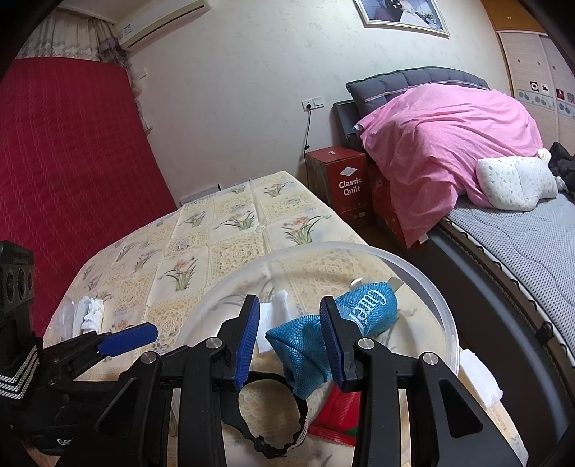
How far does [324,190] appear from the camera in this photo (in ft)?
4.720

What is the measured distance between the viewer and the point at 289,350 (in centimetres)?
12.0

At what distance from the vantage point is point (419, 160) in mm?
750

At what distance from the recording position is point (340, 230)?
0.297 metres

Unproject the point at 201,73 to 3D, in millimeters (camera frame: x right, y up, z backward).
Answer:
(-686, 1341, -1262)

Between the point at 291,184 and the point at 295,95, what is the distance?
1395 millimetres

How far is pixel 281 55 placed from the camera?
1.254 meters

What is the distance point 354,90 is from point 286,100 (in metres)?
0.529

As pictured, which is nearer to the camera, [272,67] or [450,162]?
[450,162]

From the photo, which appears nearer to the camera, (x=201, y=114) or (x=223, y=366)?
(x=223, y=366)

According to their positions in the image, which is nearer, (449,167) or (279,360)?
(279,360)

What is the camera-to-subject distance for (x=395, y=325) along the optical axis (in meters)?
0.163

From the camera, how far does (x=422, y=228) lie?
0.844 meters

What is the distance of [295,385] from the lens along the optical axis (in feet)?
0.350

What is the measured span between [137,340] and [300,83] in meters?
1.835

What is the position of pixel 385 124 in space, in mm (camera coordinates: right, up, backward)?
(521, 640, -976)

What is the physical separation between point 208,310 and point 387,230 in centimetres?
125.8

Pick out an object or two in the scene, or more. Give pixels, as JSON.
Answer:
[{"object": "blue mesh pouch", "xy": [303, 346]}]
